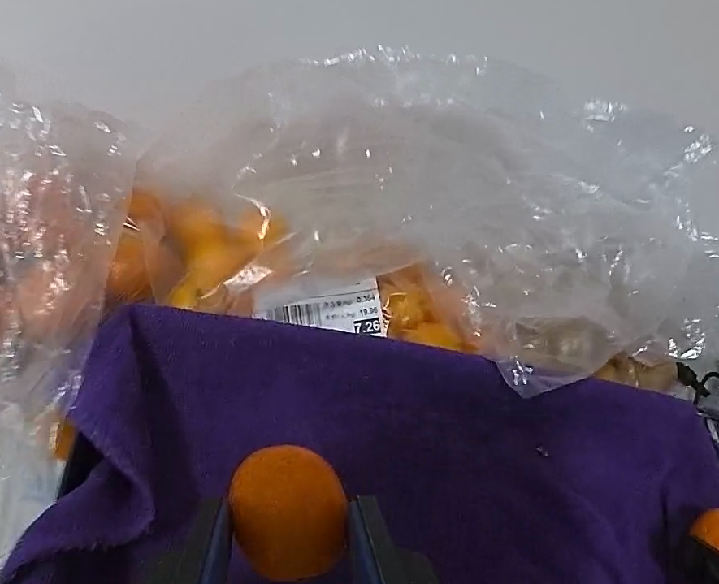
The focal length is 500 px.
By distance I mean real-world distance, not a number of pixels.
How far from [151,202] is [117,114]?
0.070m

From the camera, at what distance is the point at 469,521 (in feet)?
0.633

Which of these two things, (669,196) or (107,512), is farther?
(669,196)

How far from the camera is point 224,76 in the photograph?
0.801 ft

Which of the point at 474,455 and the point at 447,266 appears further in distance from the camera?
the point at 447,266

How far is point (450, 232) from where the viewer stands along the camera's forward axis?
253 mm

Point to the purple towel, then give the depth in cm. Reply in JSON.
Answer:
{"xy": [459, 438], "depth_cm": 22.1}

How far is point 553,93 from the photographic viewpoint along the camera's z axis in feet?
0.753

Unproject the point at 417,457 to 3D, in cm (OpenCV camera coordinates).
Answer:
(2.7, 7.1, 20.8)

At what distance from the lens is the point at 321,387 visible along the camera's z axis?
0.667 ft

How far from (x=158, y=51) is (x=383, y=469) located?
9.34 inches

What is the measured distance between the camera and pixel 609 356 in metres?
0.259

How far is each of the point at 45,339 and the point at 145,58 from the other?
16.2cm

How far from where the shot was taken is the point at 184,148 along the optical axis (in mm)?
228

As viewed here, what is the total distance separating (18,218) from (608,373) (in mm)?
306

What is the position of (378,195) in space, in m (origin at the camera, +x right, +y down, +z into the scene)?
(0.010, -0.047, 0.241)

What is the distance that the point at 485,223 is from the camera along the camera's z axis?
260 mm

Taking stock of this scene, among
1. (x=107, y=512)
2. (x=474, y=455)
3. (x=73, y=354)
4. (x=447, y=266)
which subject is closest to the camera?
(x=107, y=512)
